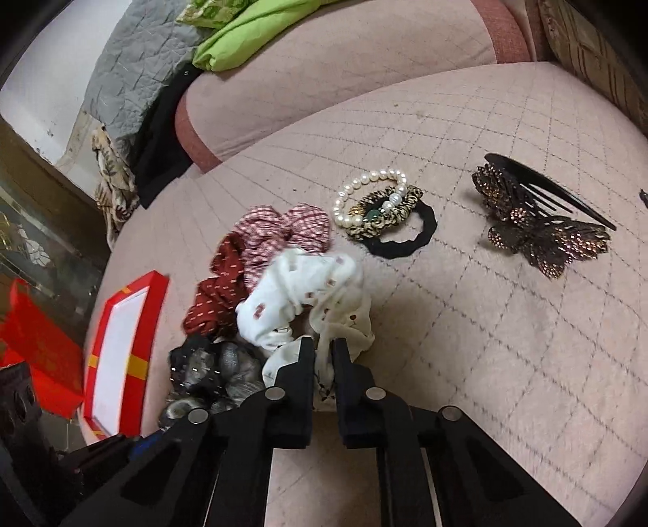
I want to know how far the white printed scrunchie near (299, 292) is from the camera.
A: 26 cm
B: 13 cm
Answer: B
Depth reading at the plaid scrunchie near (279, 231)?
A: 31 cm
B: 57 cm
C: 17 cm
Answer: C
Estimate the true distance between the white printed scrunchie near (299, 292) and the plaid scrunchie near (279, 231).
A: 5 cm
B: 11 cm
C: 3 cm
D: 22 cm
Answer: A
